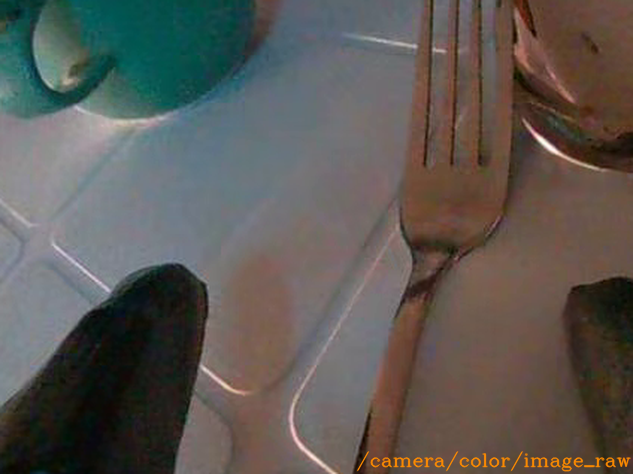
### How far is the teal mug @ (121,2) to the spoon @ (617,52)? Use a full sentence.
In the real scene, the teal mug @ (121,2) and the spoon @ (617,52) are separated by 0.119 metres, point to point.

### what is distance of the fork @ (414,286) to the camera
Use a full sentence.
The range from the camera to the fork @ (414,286) is 0.114 metres.

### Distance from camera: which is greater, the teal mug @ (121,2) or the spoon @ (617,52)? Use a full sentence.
Out of the teal mug @ (121,2) and the spoon @ (617,52), the one further from the camera is the teal mug.

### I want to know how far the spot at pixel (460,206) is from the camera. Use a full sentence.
The camera is separated from the spot at pixel (460,206) by 0.120 metres.

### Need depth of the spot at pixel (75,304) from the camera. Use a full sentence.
The spot at pixel (75,304) sits 0.144 metres from the camera.

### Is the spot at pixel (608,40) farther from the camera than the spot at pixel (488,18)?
no

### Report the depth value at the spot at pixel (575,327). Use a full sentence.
Seen from the camera, the spot at pixel (575,327) lies at a depth of 0.098 metres.

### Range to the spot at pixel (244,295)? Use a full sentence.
The distance from the camera to the spot at pixel (244,295) is 0.128 metres.

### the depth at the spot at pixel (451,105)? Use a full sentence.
The distance between the lens and the spot at pixel (451,105) is 0.136 metres.

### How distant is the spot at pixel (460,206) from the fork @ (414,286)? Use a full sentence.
The fork @ (414,286) and the spot at pixel (460,206) are 0.019 metres apart.

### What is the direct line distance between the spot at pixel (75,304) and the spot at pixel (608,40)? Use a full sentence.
Taking depth into account, the spot at pixel (75,304) and the spot at pixel (608,40) are 0.130 metres apart.

